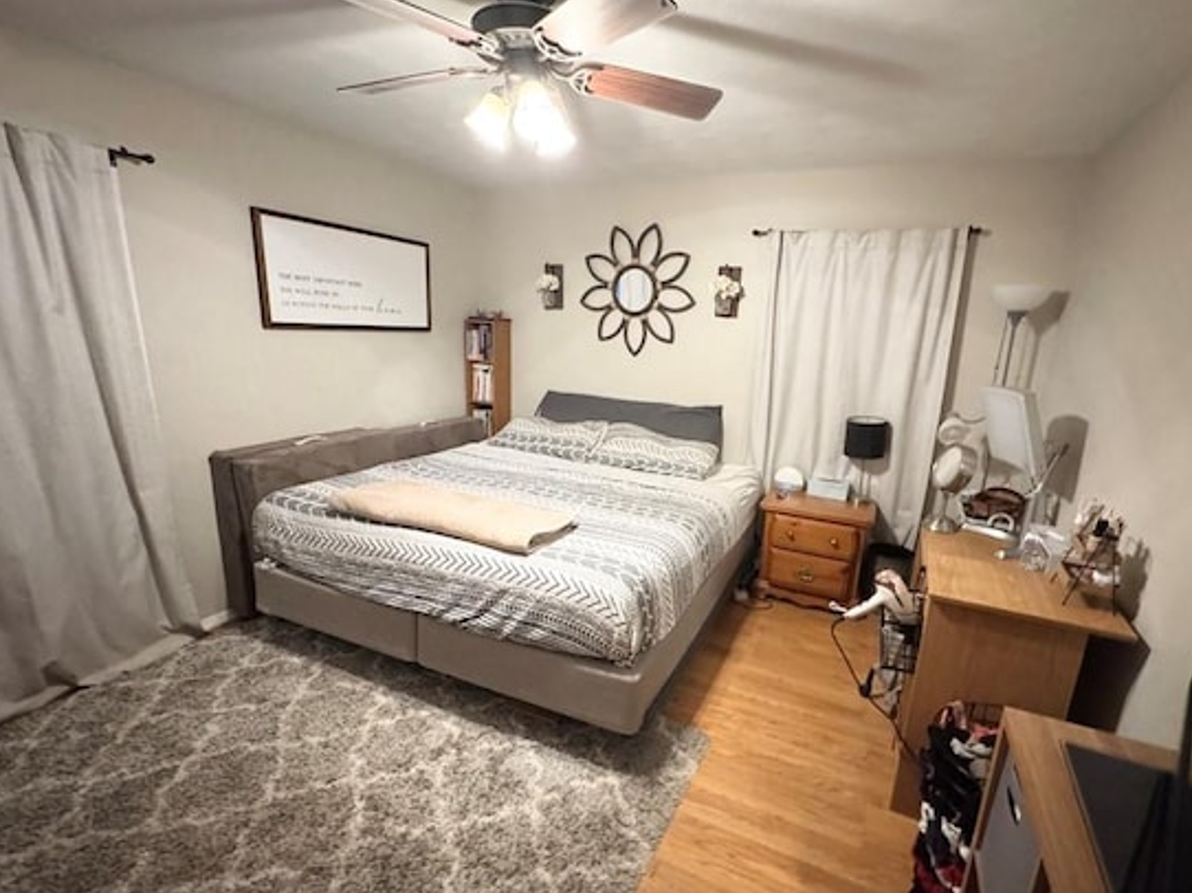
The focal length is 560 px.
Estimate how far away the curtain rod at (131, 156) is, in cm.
216.9
